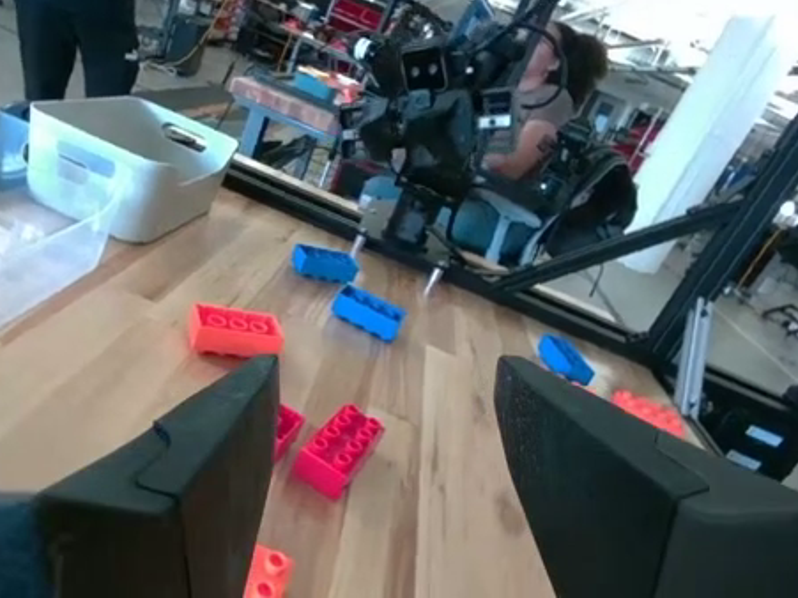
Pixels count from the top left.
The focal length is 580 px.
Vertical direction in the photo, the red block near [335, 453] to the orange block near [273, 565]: down.
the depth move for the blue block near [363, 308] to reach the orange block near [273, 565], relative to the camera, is closer
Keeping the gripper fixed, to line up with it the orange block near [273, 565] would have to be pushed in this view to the right.
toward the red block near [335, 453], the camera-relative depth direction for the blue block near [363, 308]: closer
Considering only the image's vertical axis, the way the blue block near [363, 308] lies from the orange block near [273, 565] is up.
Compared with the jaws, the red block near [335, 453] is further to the left in the image.
